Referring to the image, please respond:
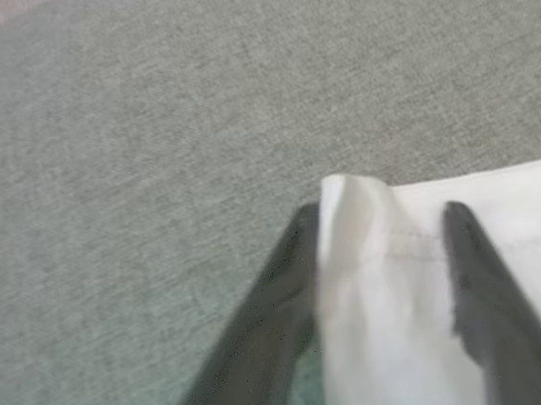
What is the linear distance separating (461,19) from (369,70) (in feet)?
0.086

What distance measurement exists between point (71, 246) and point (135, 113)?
0.035m

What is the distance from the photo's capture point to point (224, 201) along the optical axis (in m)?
0.109

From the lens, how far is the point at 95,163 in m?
0.123

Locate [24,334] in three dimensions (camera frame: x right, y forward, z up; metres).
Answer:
(-0.052, 0.113, -0.028)

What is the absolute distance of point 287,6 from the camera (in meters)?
0.124

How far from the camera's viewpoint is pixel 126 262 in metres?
0.111

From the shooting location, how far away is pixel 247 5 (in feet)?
0.421

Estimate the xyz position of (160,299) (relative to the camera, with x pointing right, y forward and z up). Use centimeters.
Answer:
(-2.2, 10.6, -2.0)

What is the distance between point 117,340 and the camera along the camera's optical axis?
0.106 m

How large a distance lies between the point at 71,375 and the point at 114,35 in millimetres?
88

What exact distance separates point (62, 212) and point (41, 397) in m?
0.040

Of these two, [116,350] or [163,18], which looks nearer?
[116,350]

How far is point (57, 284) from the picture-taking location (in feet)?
0.376

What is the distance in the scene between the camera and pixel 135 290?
4.27 inches

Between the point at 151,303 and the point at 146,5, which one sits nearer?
the point at 151,303

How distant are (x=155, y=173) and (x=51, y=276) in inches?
1.24

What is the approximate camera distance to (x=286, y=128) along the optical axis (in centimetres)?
11.0

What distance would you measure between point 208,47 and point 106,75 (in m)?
0.028

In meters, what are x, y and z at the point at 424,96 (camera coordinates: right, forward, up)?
(0.035, 0.101, 0.024)

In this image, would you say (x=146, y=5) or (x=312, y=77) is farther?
(x=146, y=5)
